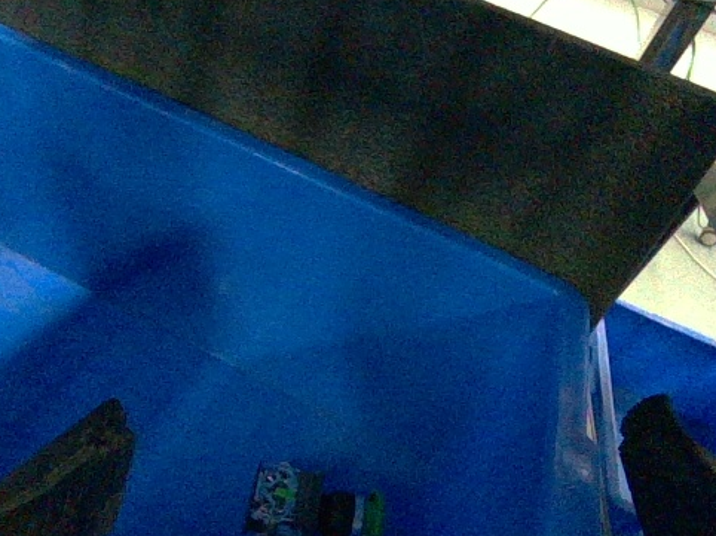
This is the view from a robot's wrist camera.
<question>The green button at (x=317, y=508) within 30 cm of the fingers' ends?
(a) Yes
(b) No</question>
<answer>(a)</answer>
